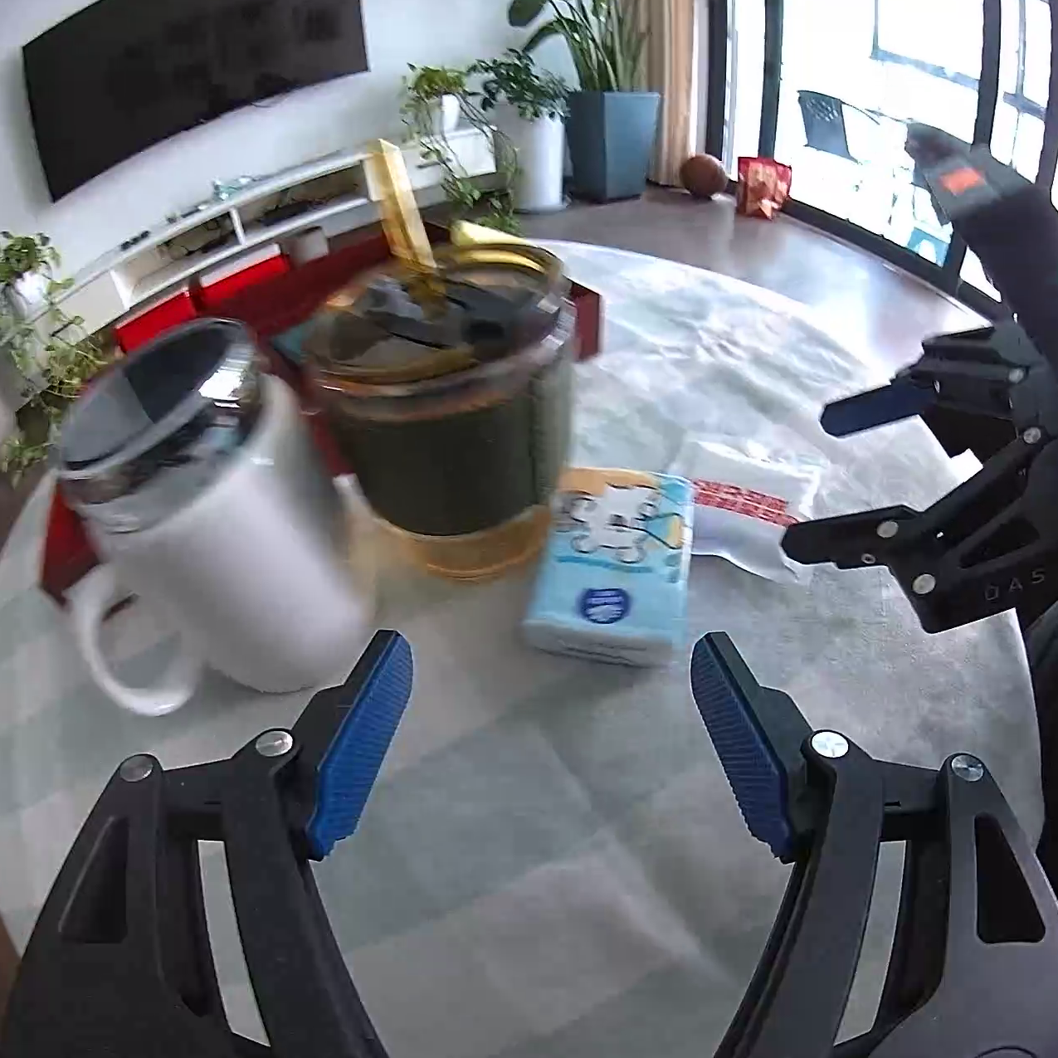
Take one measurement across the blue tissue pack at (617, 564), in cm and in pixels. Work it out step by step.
Real size ≈ 5.2 cm
Edge pixels: (543, 554), (688, 575)
Size in the image = sqrt((688 - 543)^2 + (575 - 554)^2) = 147 px
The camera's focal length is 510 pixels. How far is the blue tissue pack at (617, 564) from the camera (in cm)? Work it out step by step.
Distance = focal length * real size / size in the image = 510 * 5.2 / 147 = 18.0 cm
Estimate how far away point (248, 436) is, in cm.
12.2
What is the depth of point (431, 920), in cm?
12.1
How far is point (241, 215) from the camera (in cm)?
140.3
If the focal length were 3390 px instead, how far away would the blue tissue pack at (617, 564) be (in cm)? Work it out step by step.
Distance = focal length * real size / size in the image = 3390 * 5.2 / 147 = 119.9 cm
